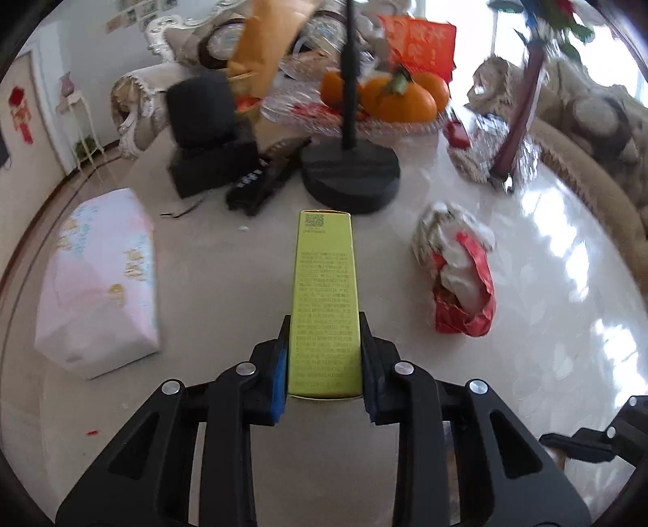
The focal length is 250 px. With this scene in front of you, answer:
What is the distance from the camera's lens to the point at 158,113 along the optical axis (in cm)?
80.0

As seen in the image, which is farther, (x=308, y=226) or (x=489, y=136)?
(x=489, y=136)

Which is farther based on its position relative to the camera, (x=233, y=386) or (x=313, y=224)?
(x=313, y=224)

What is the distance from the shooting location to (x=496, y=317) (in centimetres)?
14.2

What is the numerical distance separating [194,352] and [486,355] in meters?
0.185

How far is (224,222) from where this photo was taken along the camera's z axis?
8.16 inches

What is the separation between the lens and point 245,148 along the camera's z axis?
221 millimetres

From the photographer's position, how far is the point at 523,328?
134 millimetres

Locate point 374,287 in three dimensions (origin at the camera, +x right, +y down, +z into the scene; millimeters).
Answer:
(34, 16, 163)

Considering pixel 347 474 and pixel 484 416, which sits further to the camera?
pixel 347 474

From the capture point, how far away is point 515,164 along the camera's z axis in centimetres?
22.7

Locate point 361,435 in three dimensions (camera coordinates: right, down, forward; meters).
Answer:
(0.019, 0.089, 0.105)

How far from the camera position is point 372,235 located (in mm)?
194

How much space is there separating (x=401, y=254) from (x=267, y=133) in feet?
0.791

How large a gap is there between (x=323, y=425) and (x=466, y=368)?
9.0cm

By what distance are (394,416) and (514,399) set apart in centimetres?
11.2

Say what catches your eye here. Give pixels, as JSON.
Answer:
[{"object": "marble table", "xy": [547, 304]}]

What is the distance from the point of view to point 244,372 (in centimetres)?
7.4
